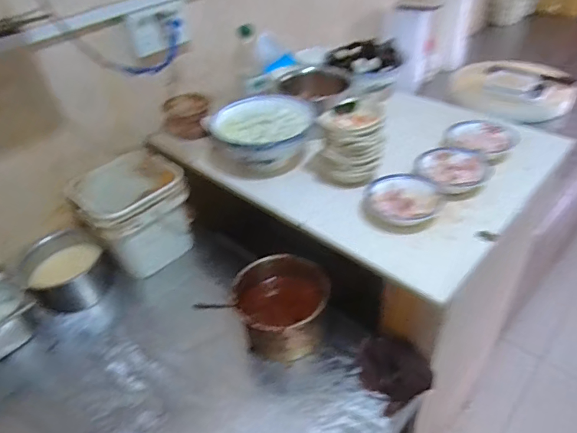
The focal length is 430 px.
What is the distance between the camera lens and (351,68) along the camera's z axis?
105.5 centimetres

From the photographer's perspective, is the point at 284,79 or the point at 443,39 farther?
the point at 443,39

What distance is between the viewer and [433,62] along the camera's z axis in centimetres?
174.6

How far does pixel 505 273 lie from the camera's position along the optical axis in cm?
117.4

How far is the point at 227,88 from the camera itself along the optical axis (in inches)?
45.60

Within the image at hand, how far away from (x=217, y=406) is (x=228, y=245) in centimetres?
46.0

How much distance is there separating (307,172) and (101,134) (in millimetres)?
478

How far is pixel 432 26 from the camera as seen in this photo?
1.560 meters

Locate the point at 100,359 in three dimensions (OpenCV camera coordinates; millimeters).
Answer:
(-360, 274, 828)

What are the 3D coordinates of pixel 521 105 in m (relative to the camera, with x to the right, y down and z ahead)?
(0.781, -0.373, 1.450)

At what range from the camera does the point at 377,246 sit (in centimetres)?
70.3

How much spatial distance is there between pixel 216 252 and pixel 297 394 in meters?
0.457

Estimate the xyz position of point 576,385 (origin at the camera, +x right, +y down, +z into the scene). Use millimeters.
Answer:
(1013, 594, 1518)

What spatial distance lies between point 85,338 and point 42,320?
0.106 metres

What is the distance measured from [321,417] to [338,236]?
0.989ft

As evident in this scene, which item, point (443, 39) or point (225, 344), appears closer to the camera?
point (225, 344)

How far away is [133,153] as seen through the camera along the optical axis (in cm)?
106.6

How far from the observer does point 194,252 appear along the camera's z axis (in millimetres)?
1067

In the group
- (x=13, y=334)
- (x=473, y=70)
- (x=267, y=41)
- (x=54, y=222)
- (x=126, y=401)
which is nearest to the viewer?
(x=126, y=401)

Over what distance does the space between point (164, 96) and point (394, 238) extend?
2.203 ft

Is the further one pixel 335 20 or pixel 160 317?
pixel 335 20

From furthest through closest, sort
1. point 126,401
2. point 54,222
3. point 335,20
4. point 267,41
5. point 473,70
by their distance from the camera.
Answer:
point 473,70, point 335,20, point 267,41, point 54,222, point 126,401

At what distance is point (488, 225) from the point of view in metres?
0.713
